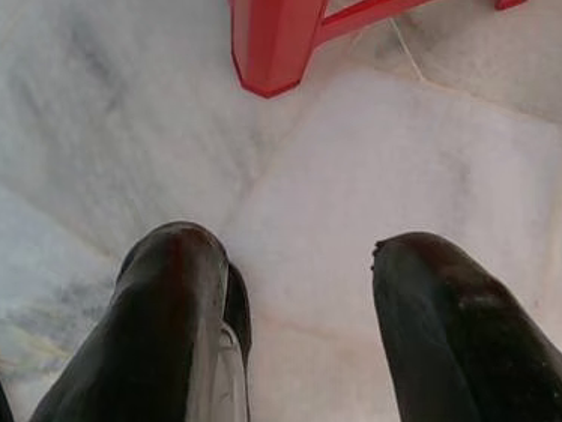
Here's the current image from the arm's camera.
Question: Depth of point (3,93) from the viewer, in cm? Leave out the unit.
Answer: 64.3

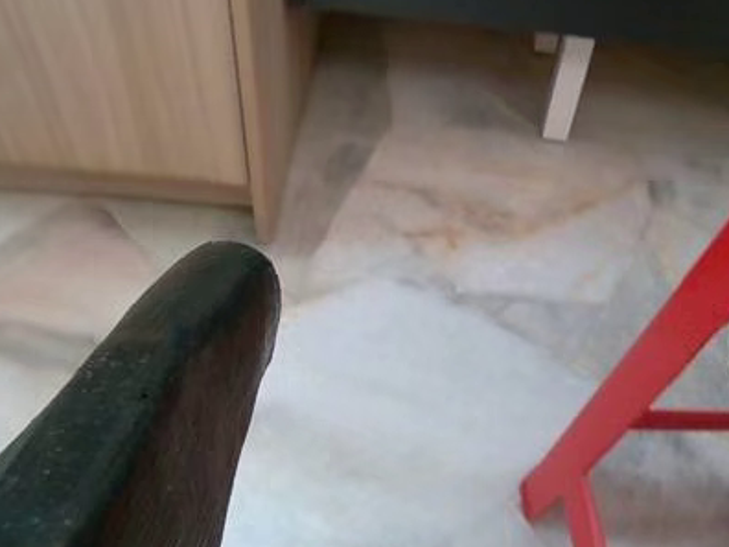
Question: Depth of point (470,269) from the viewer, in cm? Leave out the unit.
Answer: 88.4

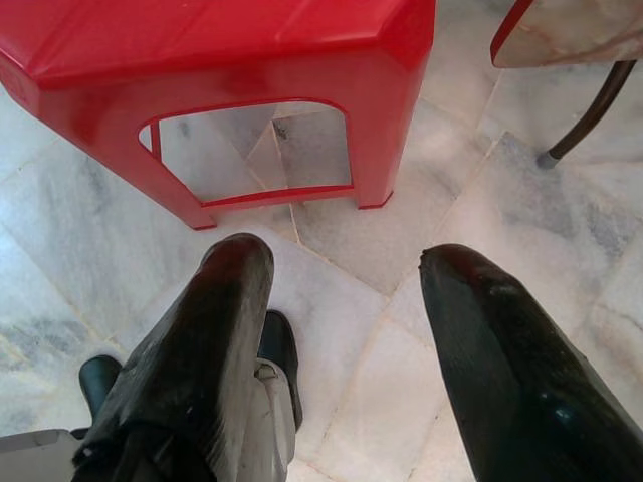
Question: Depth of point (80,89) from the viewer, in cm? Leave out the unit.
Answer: 22.9

